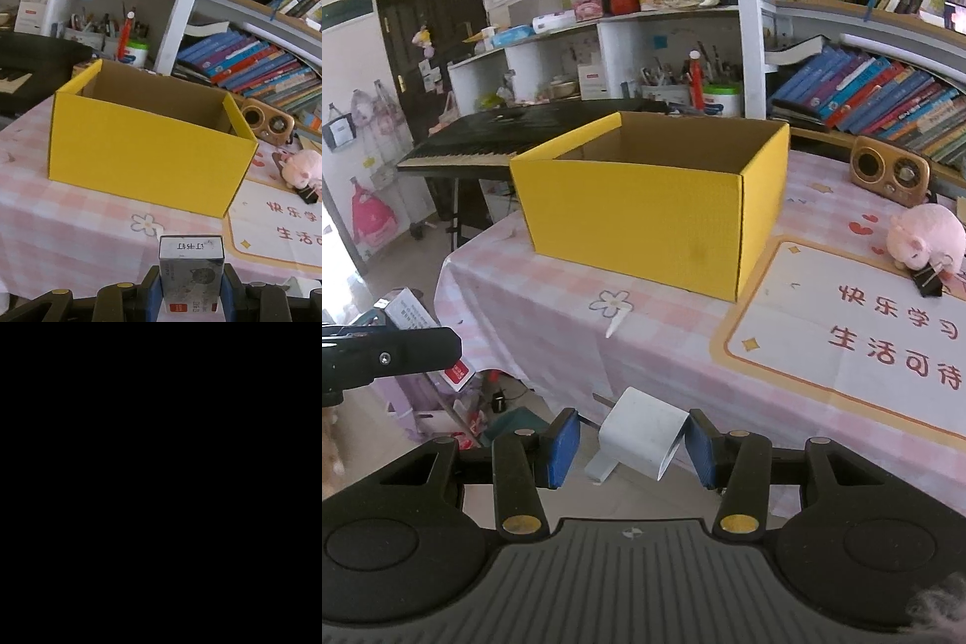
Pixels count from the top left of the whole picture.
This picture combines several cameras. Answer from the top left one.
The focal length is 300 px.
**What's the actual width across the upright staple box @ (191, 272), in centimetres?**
approx. 2.6 centimetres

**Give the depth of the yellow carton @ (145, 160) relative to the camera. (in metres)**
approx. 0.334 metres

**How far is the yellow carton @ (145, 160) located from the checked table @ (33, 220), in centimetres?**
approx. 14.6 centimetres

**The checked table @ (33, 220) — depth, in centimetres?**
approx. 30.0 centimetres

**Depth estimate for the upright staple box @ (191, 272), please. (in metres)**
approx. 0.120 metres

